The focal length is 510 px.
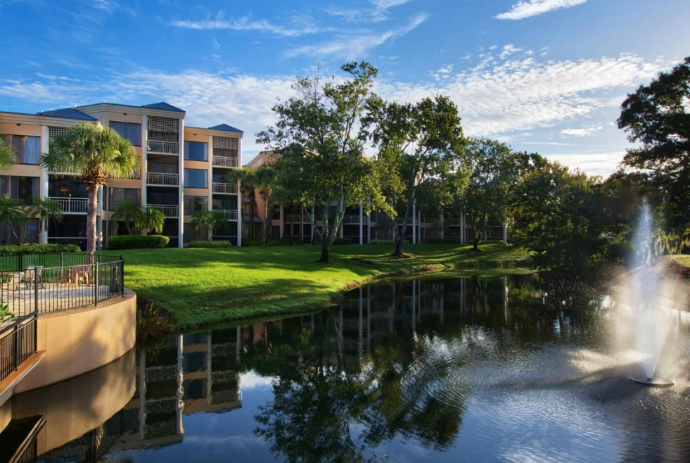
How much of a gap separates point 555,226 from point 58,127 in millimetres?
39477

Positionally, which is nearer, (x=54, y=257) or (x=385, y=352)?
(x=385, y=352)

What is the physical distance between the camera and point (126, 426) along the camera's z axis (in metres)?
10.2

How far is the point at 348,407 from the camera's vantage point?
11220 millimetres

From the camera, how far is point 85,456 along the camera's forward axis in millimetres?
8661

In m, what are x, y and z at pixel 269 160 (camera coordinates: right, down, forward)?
(-9.91, -9.22, 67.60)

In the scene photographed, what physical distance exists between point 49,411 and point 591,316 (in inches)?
839

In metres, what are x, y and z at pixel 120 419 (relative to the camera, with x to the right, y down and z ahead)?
(-4.59, 3.85, 10.49)

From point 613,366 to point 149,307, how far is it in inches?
640

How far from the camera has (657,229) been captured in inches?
1248

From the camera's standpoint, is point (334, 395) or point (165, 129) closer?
point (334, 395)

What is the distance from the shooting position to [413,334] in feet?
63.4

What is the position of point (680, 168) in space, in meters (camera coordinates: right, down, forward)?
(21.30, -3.99, 32.00)

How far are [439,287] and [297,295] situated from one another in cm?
1201

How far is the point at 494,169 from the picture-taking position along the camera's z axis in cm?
6547

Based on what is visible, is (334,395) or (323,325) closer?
(334,395)

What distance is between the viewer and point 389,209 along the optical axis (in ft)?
137

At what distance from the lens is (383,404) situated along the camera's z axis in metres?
11.3

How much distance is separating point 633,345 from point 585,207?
794 inches

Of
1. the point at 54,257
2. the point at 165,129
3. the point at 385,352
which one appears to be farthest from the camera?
the point at 165,129

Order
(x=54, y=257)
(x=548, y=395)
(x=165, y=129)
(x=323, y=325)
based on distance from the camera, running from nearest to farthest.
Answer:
(x=548, y=395) < (x=323, y=325) < (x=54, y=257) < (x=165, y=129)

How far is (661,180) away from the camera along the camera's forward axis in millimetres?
31666

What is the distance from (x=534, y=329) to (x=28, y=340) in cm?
1673
